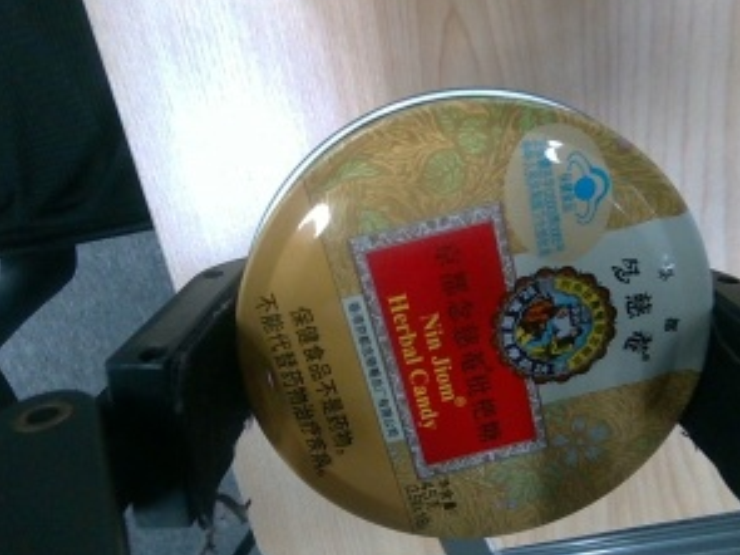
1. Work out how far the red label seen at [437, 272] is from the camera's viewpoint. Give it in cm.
7.3 centimetres
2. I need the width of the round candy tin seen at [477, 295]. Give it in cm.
6.7 centimetres
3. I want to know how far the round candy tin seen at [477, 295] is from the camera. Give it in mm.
74 millimetres
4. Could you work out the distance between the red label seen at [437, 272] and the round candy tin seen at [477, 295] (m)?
0.006 metres
